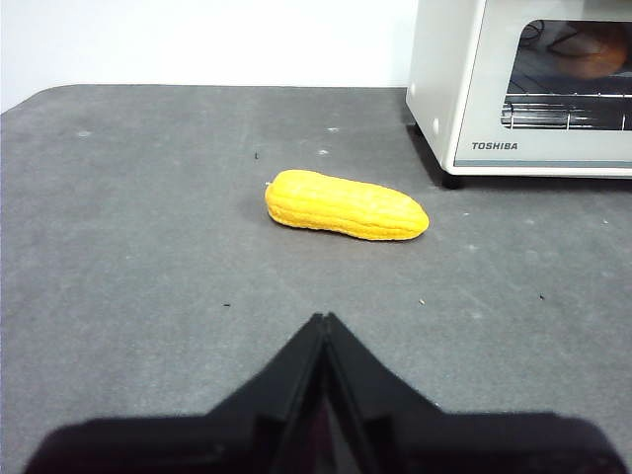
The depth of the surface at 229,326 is 284 millimetres.
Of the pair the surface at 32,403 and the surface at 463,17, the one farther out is the surface at 463,17.
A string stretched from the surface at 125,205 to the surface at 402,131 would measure 342 millimetres.
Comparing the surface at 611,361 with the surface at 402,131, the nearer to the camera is the surface at 611,361.
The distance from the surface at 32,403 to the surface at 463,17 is 397 millimetres.
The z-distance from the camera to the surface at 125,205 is 402 millimetres.
